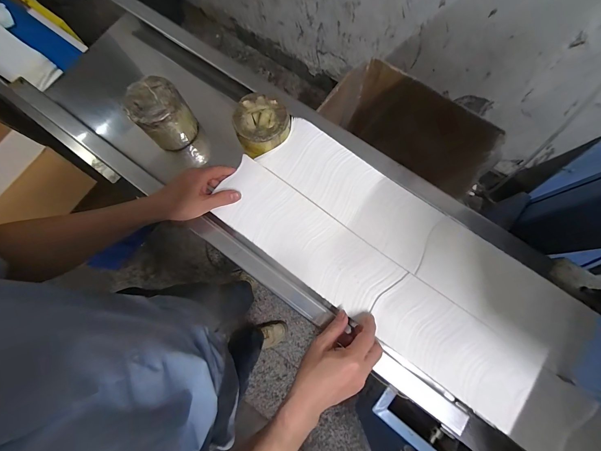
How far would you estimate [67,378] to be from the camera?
249 mm

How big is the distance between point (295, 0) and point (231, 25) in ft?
2.029

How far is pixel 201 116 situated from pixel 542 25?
110.6 cm

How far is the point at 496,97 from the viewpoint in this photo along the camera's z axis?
1018 millimetres

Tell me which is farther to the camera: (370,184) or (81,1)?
(81,1)

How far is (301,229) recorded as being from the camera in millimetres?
456

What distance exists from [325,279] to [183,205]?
243 mm

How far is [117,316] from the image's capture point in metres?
0.361

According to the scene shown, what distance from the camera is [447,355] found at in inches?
15.93

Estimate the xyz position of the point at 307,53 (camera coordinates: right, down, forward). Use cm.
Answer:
(3.4, -83.8, 133.8)

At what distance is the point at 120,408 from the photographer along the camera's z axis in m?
0.277

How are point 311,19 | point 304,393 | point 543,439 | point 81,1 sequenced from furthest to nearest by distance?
point 81,1
point 311,19
point 543,439
point 304,393

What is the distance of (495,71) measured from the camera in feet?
3.119

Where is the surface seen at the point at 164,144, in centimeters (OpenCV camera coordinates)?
(-26.2, -15.5, 52.6)

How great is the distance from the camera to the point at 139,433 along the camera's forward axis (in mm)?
282

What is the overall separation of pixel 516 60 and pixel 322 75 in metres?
0.823

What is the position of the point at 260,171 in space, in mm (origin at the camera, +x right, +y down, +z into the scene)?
(-69, -94, 473)

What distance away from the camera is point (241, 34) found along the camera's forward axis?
5.064 feet

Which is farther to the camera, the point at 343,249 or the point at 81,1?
the point at 81,1

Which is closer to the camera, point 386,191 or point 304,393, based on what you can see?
point 304,393

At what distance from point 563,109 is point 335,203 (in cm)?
98.9

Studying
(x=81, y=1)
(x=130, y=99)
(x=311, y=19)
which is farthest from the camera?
(x=81, y=1)

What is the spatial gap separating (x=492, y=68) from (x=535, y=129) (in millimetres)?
284
